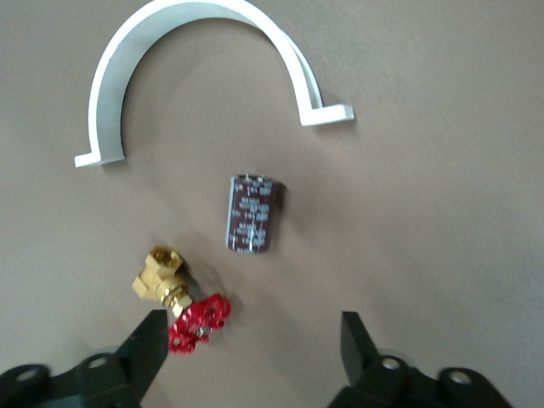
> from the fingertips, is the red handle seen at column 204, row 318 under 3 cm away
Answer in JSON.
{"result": false}
